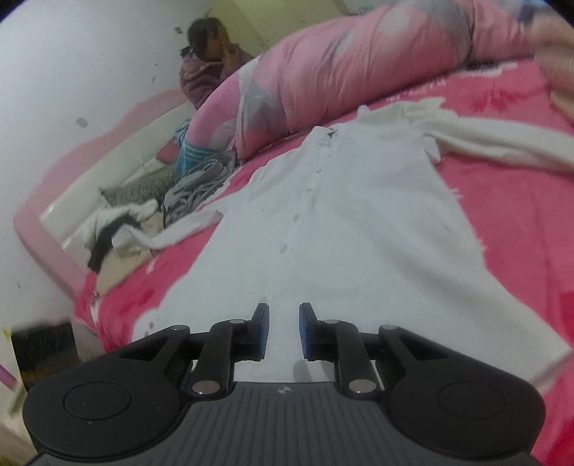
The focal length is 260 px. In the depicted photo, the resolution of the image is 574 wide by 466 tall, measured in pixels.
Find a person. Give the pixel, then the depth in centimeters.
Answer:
[210,54], 92.4 centimeters

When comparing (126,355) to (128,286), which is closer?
(126,355)

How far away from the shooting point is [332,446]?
0.121ft

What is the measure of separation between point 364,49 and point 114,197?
3.733 feet

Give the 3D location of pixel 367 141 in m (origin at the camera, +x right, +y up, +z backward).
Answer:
(0.149, 0.191, -0.446)

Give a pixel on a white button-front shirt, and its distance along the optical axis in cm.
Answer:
(359, 229), 26.4 cm

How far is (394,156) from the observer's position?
1.108 ft

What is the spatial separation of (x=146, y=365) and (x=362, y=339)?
0.07m

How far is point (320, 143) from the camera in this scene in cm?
55.0

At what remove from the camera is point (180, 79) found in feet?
3.25

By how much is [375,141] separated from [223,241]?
0.31m

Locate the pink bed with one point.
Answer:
(520, 222)

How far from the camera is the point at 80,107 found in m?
1.02

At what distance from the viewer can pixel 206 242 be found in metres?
0.51

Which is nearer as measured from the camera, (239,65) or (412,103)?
(412,103)

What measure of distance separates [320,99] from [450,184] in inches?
19.58

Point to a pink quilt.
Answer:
(359, 65)

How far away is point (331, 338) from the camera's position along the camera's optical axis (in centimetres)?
8.9

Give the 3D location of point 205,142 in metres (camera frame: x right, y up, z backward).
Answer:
(-0.269, 0.351, -0.833)

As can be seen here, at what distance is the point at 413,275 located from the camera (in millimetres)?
191
